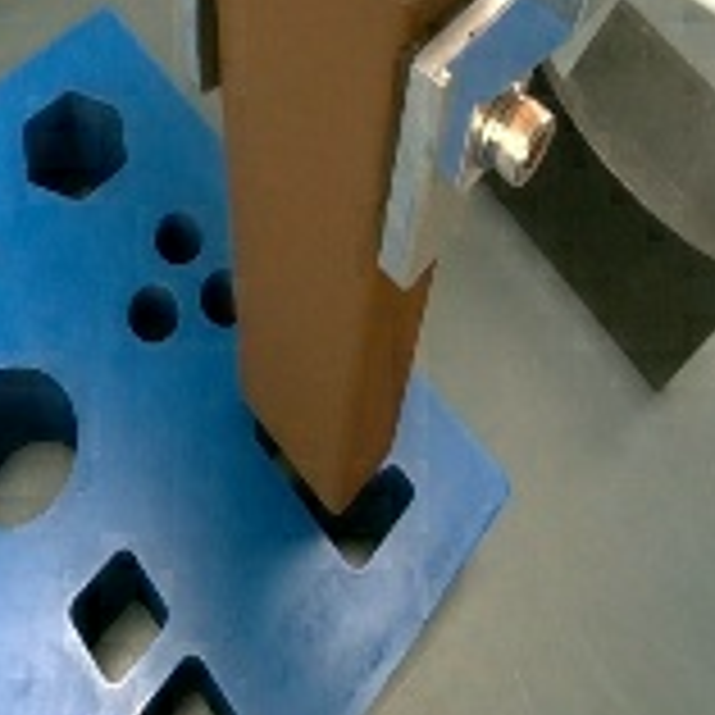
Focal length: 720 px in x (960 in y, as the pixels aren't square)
If I'm looking through this camera, how far away is the spot at (x=680, y=29)?
=> 17.5 inches
If you measured straight from the spot at (x=334, y=621) to the spot at (x=612, y=607) with a ruler, what would you get?
=> 5.2 inches
Of the two, the spot at (x=535, y=20) and the spot at (x=489, y=416), which one is farther back?
=> the spot at (x=489, y=416)
How far is the spot at (x=280, y=302) from me, looking through this camera?
=> 7.2 inches
Tell me how far into the scene the spot at (x=612, y=607) sits, measured from the camera.
=> 11.9 inches
Check which of the spot at (x=699, y=266) and the spot at (x=334, y=621) is farther from the camera.
=> the spot at (x=699, y=266)
